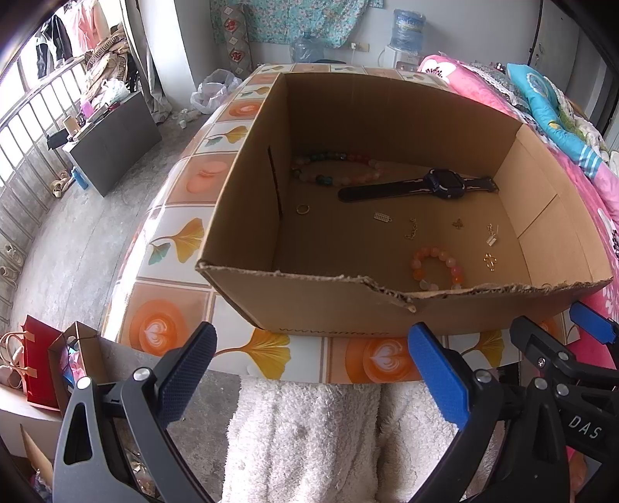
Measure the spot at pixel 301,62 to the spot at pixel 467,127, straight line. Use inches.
Looks like 71 inches.
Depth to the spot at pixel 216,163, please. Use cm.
Its depth is about 27 centimeters.
